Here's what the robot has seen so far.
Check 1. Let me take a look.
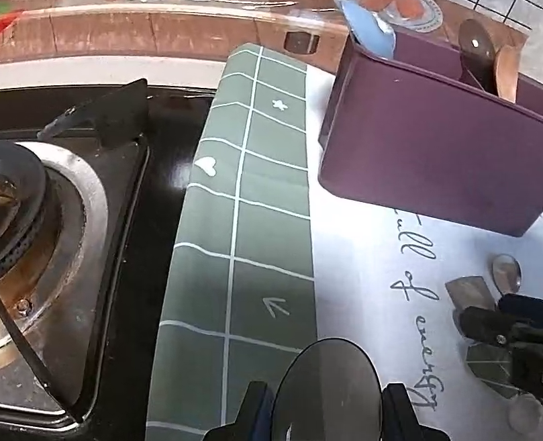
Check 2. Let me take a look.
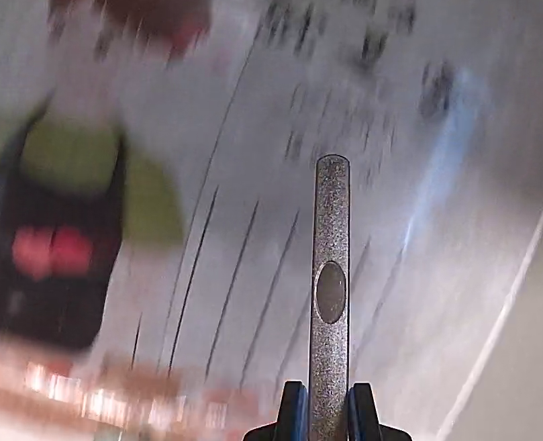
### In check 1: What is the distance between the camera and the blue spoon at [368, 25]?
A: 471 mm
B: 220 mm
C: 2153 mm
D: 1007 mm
B

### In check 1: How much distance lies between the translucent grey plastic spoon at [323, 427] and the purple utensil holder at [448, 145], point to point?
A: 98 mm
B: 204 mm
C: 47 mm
B

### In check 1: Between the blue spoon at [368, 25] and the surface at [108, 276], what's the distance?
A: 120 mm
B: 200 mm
B

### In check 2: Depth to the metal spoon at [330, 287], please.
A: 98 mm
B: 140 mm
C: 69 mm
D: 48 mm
B

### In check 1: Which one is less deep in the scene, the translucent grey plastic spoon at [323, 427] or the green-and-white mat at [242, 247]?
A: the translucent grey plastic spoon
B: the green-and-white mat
A

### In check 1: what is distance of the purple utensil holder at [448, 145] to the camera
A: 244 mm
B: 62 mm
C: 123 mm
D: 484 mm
A

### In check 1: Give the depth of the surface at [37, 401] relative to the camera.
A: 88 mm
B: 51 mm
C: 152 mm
C

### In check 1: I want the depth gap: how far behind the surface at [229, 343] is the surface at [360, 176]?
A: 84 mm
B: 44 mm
A

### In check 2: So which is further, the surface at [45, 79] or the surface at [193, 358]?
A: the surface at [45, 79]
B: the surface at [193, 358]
B

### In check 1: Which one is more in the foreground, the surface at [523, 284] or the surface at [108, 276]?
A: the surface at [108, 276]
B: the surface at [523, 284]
A

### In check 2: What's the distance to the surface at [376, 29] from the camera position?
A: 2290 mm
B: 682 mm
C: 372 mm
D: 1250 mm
C

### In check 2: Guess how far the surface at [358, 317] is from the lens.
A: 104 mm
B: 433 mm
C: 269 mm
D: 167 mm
B

